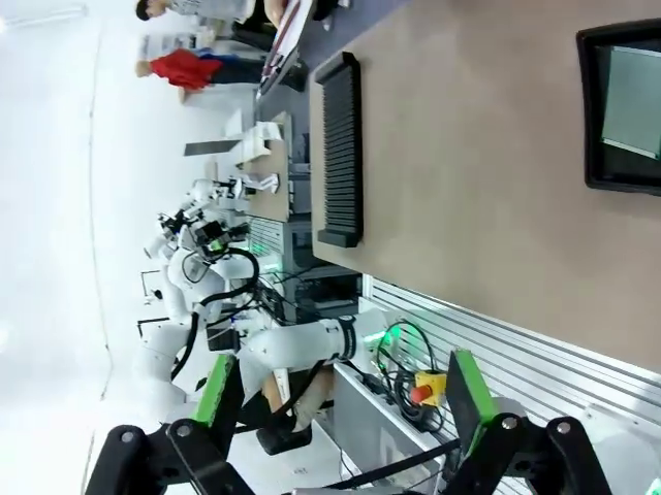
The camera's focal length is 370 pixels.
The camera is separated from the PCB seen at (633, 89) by 0.28 m.
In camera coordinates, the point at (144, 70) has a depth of 2.71 m.
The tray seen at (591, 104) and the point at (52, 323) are 5.70 m apart.
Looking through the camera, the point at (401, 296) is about 1.03 m away.
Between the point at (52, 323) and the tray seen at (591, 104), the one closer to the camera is the tray seen at (591, 104).
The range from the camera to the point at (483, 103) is 0.51 m.
